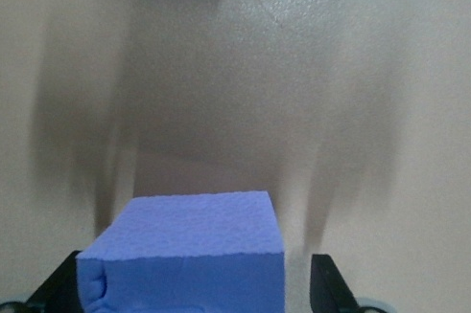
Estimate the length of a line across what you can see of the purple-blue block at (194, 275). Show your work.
Actual size ~ 5.8 cm
Edge pixels: (78, 275), (283, 275)
Apparent size = 283 - 78 = 205 px
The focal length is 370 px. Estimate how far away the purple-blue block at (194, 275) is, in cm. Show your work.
Depth = focal length * actual size / apparent size = 370 * 5.8 / 205 = 10.5 cm
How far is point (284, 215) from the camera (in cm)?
16.3
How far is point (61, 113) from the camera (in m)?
0.159
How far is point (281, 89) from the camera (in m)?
0.156
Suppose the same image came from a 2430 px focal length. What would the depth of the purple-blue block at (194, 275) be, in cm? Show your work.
Depth = focal length * actual size / apparent size = 2430 * 5.8 / 205 = 68.8 cm
